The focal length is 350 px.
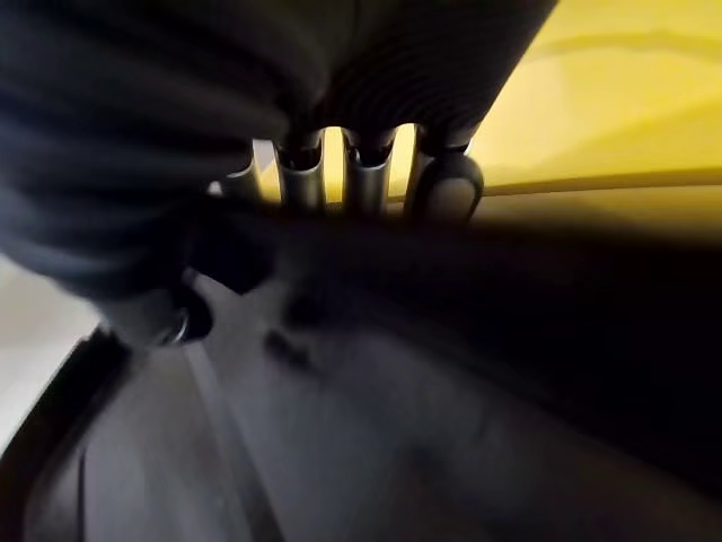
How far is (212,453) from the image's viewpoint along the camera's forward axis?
135mm

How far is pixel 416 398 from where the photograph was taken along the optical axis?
97 mm

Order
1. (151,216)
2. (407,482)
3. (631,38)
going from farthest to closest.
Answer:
(631,38) → (407,482) → (151,216)

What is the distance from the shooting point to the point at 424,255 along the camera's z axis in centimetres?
9.7

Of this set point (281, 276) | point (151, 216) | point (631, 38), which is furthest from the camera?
point (631, 38)

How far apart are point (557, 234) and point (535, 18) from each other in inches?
2.07

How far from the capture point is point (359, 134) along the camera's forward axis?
87 millimetres

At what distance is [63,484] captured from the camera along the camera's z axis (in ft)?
0.601

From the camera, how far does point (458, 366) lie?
95 millimetres

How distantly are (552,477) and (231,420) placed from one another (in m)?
0.103

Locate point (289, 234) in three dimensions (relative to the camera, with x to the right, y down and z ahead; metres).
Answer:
(-0.017, -0.017, 0.112)

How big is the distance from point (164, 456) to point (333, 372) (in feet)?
0.304

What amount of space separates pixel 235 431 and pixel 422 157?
0.114 m

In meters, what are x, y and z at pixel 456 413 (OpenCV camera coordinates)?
(0.029, 0.032, 0.091)

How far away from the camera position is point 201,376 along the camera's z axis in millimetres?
147

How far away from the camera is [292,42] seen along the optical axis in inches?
1.99

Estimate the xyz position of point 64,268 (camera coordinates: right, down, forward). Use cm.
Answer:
(-5.5, -0.4, 7.0)

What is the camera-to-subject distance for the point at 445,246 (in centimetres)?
9.6

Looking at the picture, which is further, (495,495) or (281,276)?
(281,276)

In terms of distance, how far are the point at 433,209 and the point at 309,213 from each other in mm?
40

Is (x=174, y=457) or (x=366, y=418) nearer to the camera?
(x=366, y=418)

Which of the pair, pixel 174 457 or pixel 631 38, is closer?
pixel 174 457

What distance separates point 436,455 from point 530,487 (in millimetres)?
21
